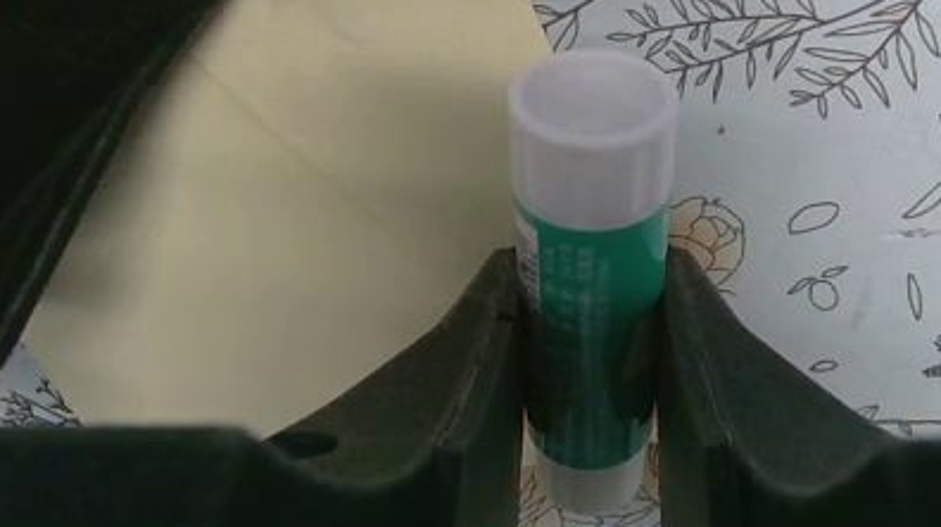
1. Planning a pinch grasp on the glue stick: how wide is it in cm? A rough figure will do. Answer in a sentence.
From the image, the width of the glue stick is estimated at 2 cm.
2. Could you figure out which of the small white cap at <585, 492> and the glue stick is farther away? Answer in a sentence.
Between the small white cap at <585, 492> and the glue stick, the greater distance from the camera belongs to the small white cap.
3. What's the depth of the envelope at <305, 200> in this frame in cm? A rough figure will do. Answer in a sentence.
The envelope at <305, 200> appears at a camera distance of 15 cm.
